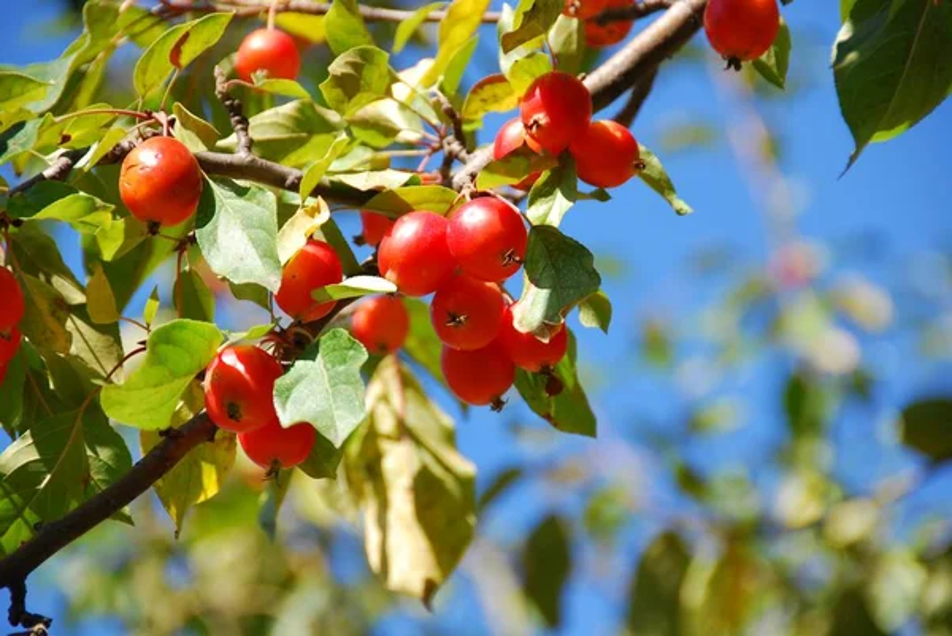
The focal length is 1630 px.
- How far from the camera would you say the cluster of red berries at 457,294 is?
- From the viewpoint of this photo, the cluster of red berries at 457,294 is 41.2cm away.
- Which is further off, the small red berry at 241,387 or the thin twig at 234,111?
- Between the small red berry at 241,387 and the thin twig at 234,111, the one lying at greater depth is the thin twig.
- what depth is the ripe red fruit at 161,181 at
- The ripe red fruit at 161,181 lies at roughly 39.8cm from the camera.
